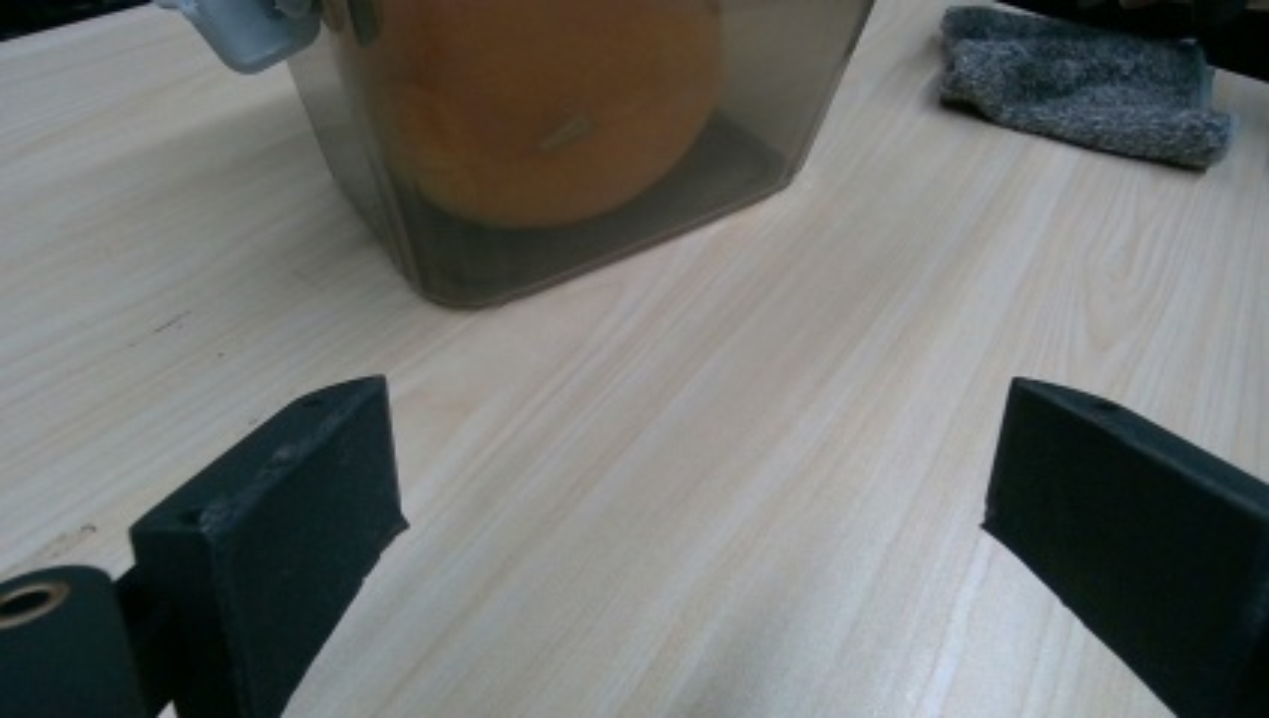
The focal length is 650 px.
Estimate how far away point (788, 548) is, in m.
0.190
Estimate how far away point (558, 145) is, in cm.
20.7
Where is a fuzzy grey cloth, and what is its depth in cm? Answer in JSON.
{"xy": [1093, 88], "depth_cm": 37.3}
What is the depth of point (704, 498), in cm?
19.9
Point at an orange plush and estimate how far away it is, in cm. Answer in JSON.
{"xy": [540, 97], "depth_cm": 19.0}
